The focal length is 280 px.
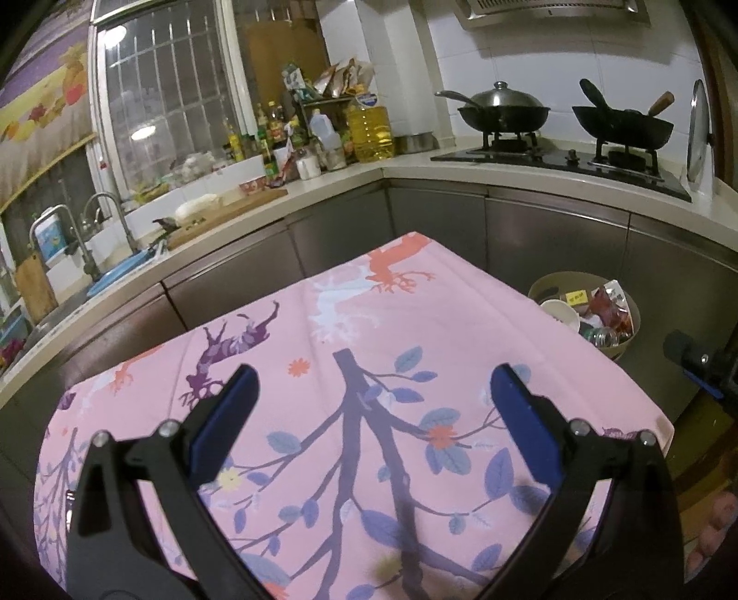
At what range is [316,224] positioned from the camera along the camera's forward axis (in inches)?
32.02

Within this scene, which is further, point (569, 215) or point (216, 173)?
point (216, 173)

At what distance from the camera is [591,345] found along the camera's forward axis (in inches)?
10.47

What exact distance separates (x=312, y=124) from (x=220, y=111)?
539mm

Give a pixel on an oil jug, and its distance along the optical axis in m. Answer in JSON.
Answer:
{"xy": [369, 131], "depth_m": 1.011}

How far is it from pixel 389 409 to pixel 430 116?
1.250 m

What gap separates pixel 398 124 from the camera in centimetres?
116.5

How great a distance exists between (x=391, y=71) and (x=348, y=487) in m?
1.461

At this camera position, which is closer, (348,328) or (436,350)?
(436,350)

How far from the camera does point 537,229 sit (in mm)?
585

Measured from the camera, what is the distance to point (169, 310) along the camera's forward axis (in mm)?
587

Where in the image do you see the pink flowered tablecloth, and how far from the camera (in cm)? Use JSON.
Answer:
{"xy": [369, 332], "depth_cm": 38.8}

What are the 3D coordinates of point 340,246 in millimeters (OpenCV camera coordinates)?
(-105, -146, 889)

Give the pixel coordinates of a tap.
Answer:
[124, 223]

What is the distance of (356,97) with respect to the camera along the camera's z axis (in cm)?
91.8

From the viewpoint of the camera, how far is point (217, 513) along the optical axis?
194 millimetres

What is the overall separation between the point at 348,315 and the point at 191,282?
0.467 meters

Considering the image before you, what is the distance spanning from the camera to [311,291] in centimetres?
51.7

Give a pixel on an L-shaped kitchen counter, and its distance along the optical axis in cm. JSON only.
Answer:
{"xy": [350, 178], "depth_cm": 83.2}

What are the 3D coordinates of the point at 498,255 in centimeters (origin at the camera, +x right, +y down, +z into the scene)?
(33.9, -9.8, 71.3)

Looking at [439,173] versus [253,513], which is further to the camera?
[439,173]
